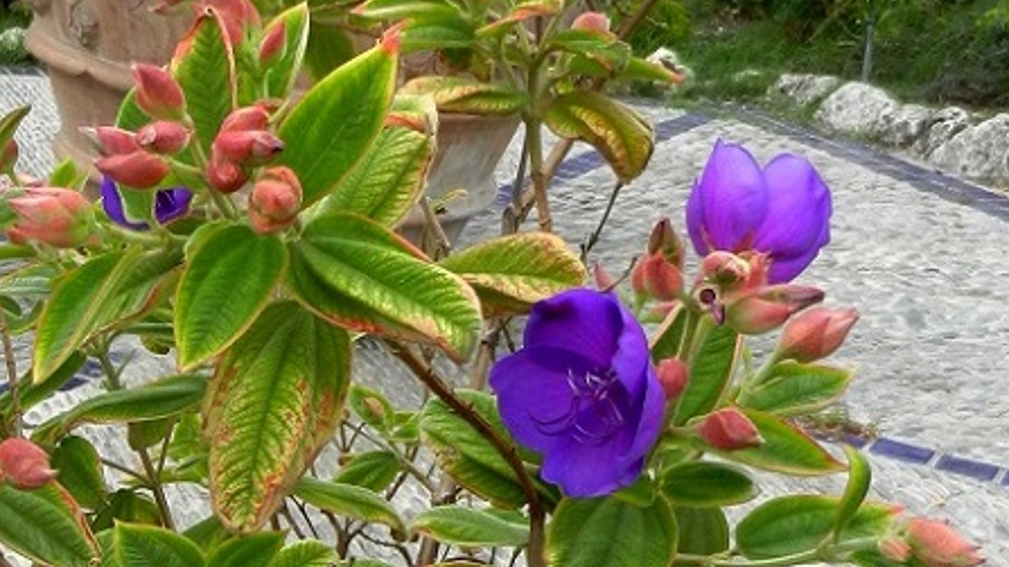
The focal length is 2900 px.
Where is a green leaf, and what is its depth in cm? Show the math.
Location: (272, 410)
Endpoints: (229, 525), (308, 312)
Apparent size = sqrt((308 - 229)**2 + (525 - 312)**2) = 227 px
Physical size ~ 8.9 cm
Depth = focal length * physical size / apparent size = 2900 * 8.9 / 227 = 113.7 cm
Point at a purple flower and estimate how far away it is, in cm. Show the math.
Location: (583, 391)
Endpoints: (567, 290), (599, 493)
Apparent size = sqrt((599 - 567)**2 + (493 - 290)**2) = 206 px
Physical size ~ 8.2 cm
Depth = focal length * physical size / apparent size = 2900 * 8.2 / 206 = 115.4 cm
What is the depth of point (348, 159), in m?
1.13
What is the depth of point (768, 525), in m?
1.25
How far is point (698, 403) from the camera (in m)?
1.18
